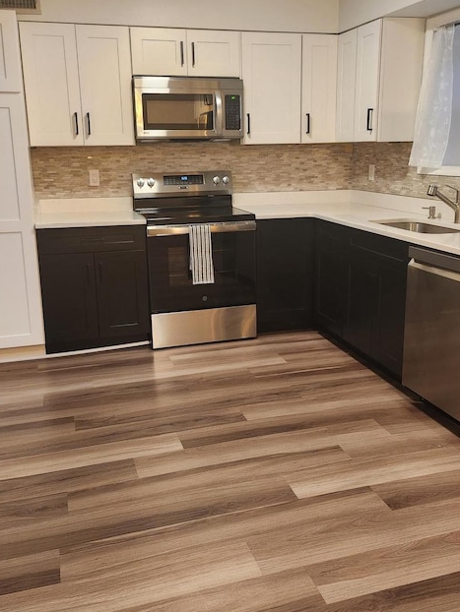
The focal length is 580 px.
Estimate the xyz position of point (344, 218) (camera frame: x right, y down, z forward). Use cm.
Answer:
(74, -56, 373)

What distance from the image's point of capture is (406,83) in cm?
379

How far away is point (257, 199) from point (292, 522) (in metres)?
2.94

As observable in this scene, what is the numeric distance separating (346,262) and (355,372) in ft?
2.34

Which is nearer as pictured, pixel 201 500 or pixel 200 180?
pixel 201 500

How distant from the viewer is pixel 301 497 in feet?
7.64

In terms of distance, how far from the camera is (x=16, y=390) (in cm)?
343

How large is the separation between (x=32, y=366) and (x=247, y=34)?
8.94 ft

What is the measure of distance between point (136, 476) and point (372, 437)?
1.11 metres

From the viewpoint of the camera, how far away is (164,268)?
3.94 meters

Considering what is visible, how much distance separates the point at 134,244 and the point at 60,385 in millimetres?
1021

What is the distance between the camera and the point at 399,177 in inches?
162

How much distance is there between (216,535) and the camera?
6.96ft

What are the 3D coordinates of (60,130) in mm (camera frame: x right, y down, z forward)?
(-1143, -1188, 3911)

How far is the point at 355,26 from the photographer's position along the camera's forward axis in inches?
158

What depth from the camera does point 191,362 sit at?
3808mm

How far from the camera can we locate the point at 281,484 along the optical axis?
2.42 metres

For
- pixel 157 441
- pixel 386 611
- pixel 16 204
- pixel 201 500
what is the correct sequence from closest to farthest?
pixel 386 611 < pixel 201 500 < pixel 157 441 < pixel 16 204

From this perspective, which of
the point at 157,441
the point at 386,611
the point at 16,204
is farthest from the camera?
the point at 16,204

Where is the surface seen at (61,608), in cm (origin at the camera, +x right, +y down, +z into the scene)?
(-50, 91, 180)

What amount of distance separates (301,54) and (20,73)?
2.00 m

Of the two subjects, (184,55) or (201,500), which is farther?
(184,55)

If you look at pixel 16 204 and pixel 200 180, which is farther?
pixel 200 180
